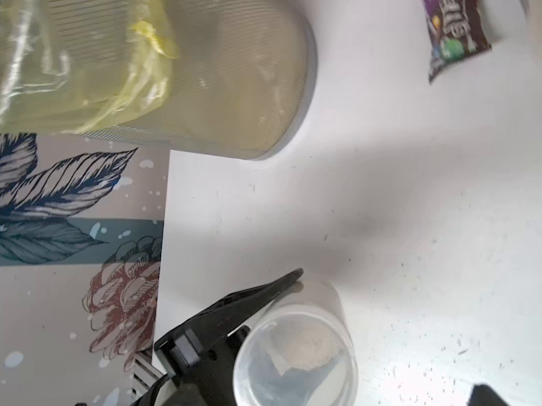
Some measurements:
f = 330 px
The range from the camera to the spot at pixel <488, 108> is 0.271 m.
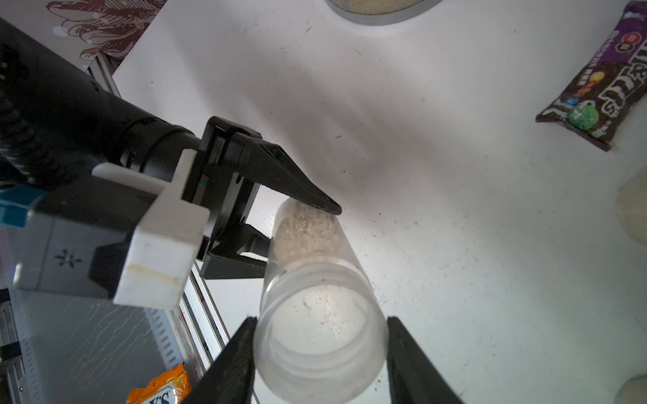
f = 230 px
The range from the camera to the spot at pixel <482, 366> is 0.228 m.
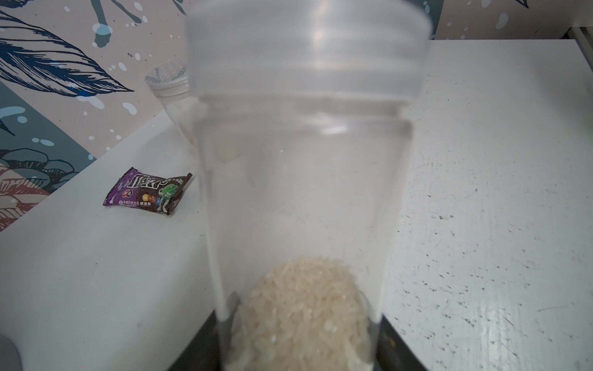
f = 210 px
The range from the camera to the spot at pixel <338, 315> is 0.068 m.
